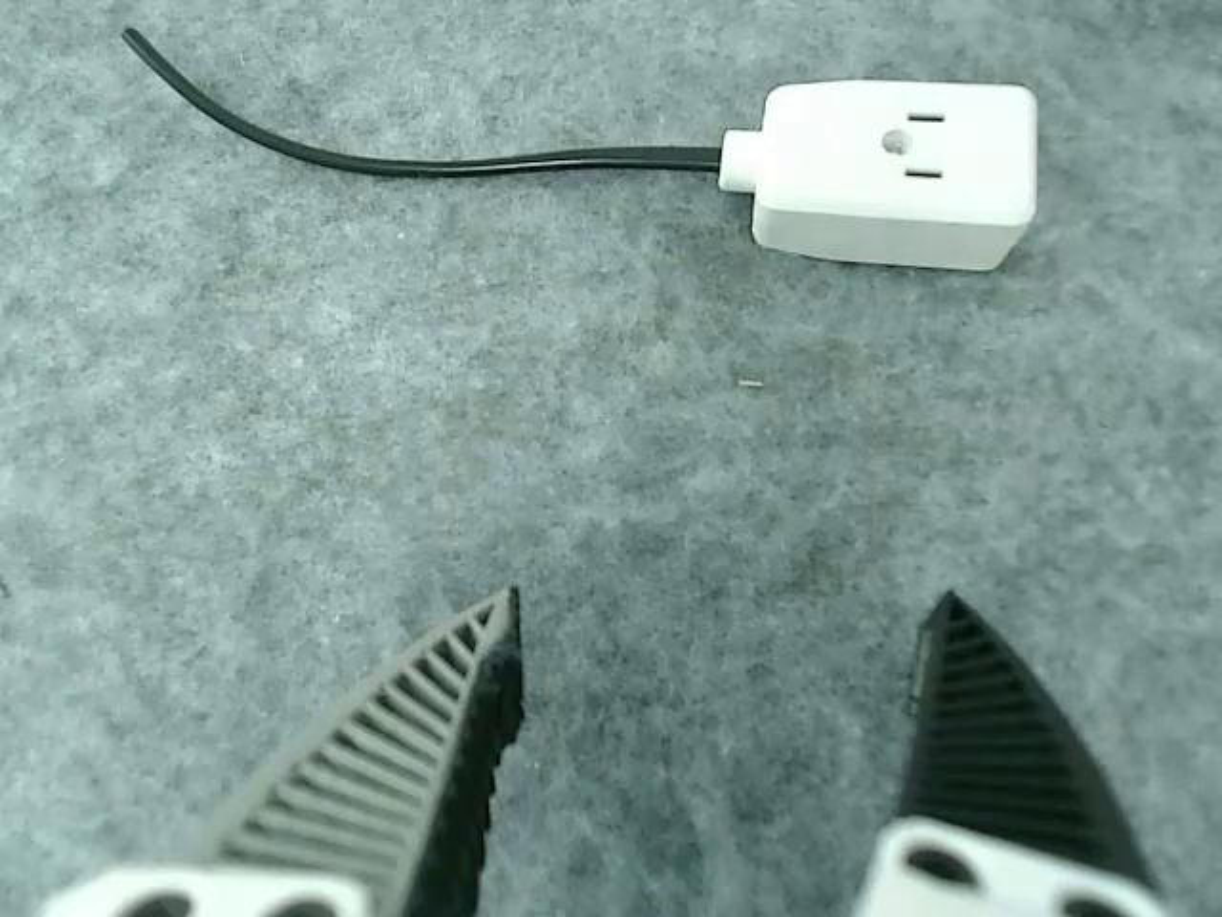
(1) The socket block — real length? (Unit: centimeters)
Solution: 5.6 cm.
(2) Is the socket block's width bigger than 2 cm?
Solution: Yes.
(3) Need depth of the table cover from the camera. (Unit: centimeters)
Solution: 16.4 cm.
